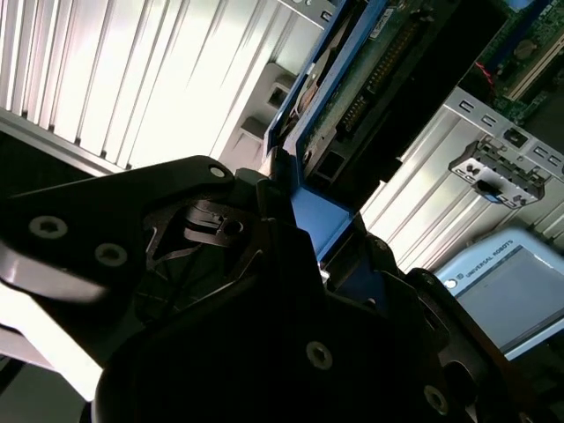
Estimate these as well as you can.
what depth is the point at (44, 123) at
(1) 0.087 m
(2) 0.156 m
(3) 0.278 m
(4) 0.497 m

4

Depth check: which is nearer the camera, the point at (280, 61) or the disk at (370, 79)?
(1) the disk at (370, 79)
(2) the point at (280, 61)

1

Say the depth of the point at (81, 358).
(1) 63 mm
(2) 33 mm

1

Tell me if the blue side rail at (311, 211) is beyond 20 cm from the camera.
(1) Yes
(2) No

2

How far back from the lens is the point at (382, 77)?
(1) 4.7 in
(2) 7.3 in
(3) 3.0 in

1

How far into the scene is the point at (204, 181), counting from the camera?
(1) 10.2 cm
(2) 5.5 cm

1

